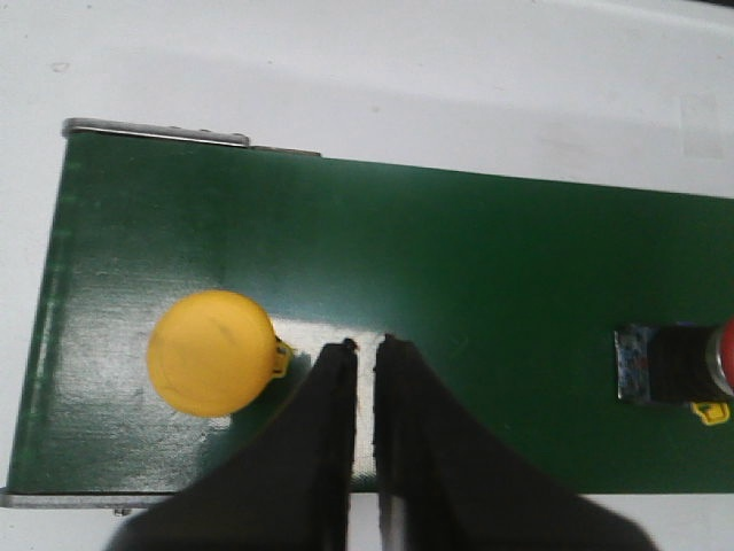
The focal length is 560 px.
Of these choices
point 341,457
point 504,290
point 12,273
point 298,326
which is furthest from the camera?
point 12,273

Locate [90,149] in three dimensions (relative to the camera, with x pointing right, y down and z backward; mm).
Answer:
(-119, -44, -244)

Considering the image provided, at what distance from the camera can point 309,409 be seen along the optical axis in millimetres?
83

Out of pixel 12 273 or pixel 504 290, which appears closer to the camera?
pixel 504 290

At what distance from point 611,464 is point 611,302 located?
74 millimetres

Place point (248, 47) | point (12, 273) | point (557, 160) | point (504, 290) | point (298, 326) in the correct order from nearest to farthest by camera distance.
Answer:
1. point (298, 326)
2. point (504, 290)
3. point (12, 273)
4. point (248, 47)
5. point (557, 160)

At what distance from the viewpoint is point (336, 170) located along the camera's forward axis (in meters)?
0.264

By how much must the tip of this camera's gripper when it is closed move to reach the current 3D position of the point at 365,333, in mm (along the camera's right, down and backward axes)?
(-1, 3, -136)

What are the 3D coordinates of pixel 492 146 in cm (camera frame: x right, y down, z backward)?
(7.9, -6.7, -35.8)

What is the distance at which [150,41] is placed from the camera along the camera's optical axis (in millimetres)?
330

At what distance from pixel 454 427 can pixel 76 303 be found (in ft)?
0.659

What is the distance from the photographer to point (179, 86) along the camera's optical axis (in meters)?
0.328

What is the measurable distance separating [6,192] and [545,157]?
311 millimetres

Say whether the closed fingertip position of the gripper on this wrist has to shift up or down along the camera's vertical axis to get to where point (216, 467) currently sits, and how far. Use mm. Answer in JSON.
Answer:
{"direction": "down", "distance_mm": 54}

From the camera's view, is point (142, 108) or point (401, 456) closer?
point (401, 456)

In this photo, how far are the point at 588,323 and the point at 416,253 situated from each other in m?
0.090

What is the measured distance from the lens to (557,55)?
0.380 metres

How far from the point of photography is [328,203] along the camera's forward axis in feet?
0.853

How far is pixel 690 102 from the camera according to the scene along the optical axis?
1.284ft

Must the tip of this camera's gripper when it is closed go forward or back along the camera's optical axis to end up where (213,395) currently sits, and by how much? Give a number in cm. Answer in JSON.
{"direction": "forward", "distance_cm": 4.8}

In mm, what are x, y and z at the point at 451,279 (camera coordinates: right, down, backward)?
(39, 13, -264)

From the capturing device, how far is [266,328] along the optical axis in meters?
0.173

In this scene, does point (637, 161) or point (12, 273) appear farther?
point (637, 161)

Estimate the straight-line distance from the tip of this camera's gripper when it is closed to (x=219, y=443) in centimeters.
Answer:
13.7

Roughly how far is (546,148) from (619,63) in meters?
0.086

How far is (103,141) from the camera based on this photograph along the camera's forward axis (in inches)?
9.67

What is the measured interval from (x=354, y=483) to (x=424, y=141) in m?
0.204
